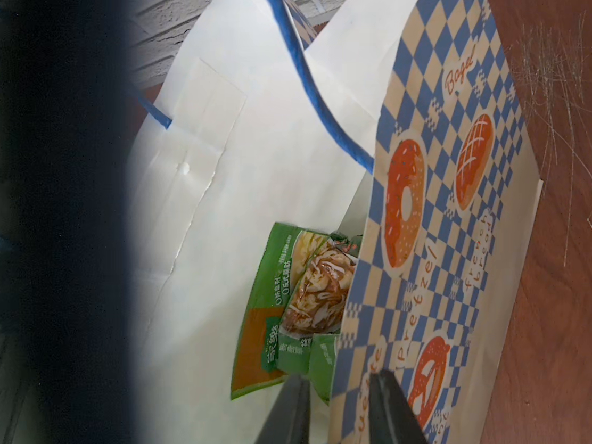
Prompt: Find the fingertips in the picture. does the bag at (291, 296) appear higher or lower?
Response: higher

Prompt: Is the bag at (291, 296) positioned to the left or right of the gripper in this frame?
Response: left

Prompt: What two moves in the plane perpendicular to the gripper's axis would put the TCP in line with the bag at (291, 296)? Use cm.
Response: 4.6cm to the left, 12.0cm down

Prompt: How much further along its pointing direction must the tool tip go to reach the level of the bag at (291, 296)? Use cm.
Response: 16.9cm

